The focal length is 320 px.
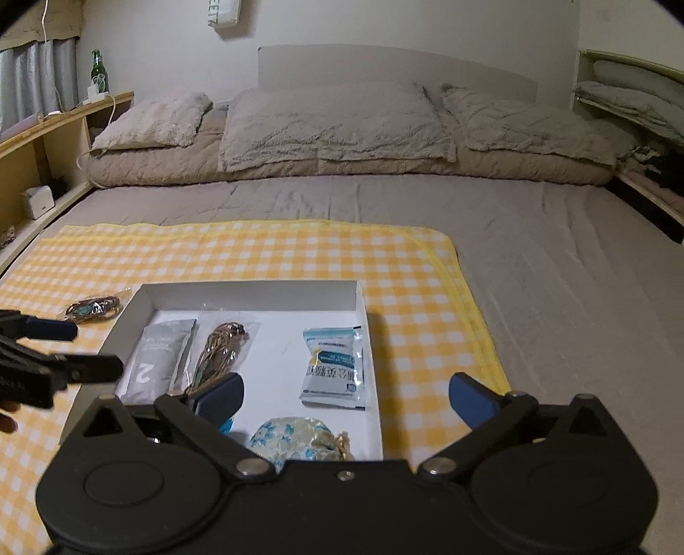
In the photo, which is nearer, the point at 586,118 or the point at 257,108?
the point at 257,108

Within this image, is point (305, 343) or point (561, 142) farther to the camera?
point (561, 142)

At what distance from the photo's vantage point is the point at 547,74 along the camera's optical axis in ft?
3.124

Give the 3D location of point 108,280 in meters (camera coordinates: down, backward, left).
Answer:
(-0.029, -0.476, 0.453)

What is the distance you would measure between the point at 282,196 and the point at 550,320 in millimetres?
634

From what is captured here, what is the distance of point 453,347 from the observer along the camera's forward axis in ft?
1.277

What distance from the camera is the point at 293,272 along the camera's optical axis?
0.501 m

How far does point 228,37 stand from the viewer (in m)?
0.841

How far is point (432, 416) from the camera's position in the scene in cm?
31.1

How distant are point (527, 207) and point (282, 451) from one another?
32.36 inches

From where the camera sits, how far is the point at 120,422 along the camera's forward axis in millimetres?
62

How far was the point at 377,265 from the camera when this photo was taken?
523mm

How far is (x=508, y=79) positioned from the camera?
99.4 cm

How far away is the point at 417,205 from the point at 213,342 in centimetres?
55.0

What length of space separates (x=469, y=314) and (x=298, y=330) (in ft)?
0.791

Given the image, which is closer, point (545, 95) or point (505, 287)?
point (505, 287)

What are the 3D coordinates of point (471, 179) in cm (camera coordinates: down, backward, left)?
(-35.6, -87.6, -37.4)

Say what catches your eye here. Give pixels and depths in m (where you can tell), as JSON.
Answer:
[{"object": "bagged brown cord", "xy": [222, 349]}, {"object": "floral pouch", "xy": [299, 439], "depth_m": 0.242}, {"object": "shallow white box", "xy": [252, 289], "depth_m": 0.411}, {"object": "green bottle", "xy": [98, 69]}, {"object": "white-blue sachet", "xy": [335, 366], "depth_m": 0.334}]
